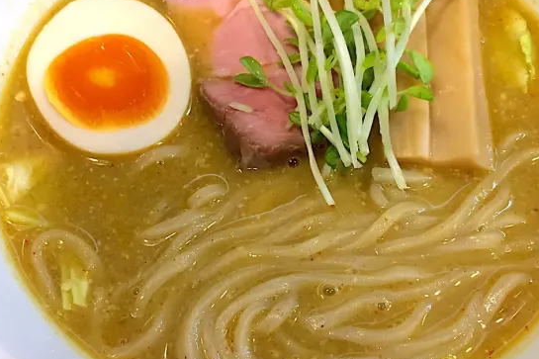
The halved soft-boiled egg at (110, 75) is at a depth of 27cm.
From the lens, the egg white at (106, 24) is about 28cm away.
Along the camera's viewing axis, the curry broth at (169, 182) is 26cm out.
The distance between the lens and the orange egg yolk at (108, 82) is 26cm.
